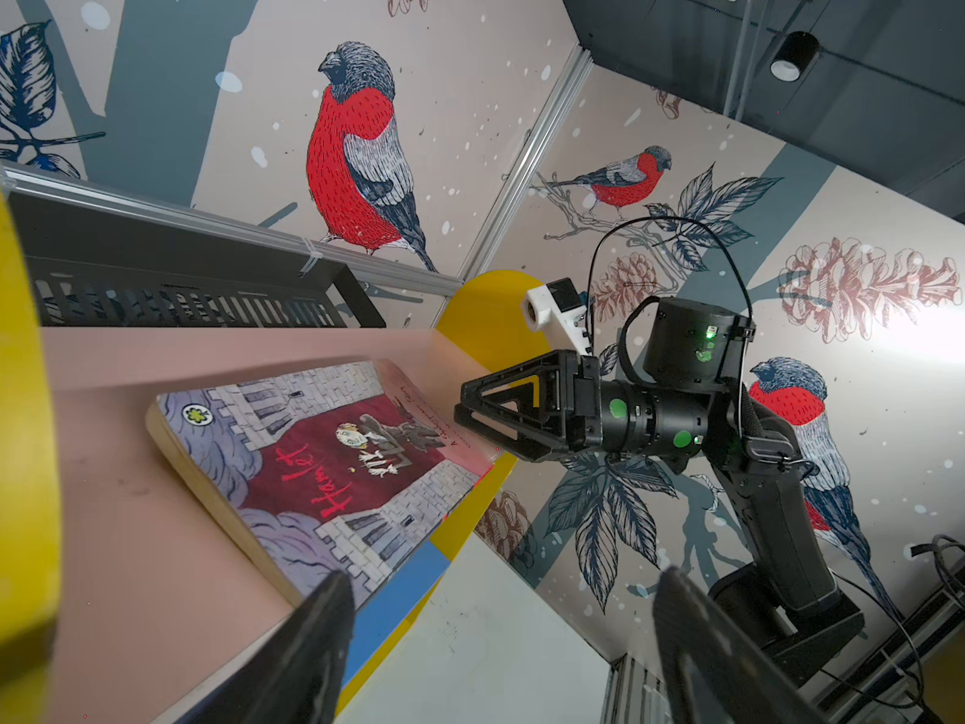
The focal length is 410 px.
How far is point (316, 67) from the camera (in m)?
0.472
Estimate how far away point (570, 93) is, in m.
0.842
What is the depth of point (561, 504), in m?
0.900
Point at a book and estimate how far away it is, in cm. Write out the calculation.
Position in the image: (321, 461)
Edges: (239, 384), (412, 551)
Size in the image = √((412 − 239)² + (551 − 384)²) = 240 px
Actual size ≈ 13.2 cm
Depth = focal length × actual size / size in the image = 410 × 13.2 / 240 = 22.6 cm
